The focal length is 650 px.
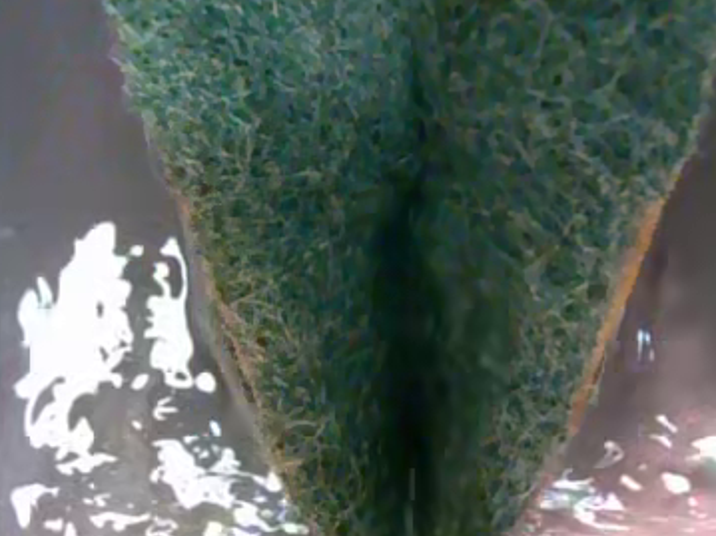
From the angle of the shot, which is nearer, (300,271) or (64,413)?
(300,271)

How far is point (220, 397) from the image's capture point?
94mm

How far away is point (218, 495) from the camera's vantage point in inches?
3.92

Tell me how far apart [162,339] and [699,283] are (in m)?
0.074

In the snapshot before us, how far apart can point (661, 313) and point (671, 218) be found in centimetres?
1.3

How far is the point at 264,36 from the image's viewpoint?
0.062m

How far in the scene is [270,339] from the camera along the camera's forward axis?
0.226ft

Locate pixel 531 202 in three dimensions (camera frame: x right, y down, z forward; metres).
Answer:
(0.017, -0.006, 0.061)

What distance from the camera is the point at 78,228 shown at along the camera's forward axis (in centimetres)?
8.8

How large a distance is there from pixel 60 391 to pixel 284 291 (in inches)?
1.86

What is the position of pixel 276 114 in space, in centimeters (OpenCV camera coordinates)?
(-0.8, -1.5, 6.4)

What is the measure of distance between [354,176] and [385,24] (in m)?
0.015

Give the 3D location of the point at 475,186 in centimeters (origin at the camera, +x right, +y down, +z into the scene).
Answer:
(1.2, -0.8, 6.4)

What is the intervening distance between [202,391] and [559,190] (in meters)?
0.059

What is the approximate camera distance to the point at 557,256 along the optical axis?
0.202ft

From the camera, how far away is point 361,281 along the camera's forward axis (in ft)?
0.231

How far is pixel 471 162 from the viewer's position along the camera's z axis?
0.209ft

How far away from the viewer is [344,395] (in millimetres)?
71

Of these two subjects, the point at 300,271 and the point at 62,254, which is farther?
the point at 62,254

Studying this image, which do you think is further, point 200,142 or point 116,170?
point 116,170

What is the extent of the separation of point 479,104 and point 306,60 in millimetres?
17
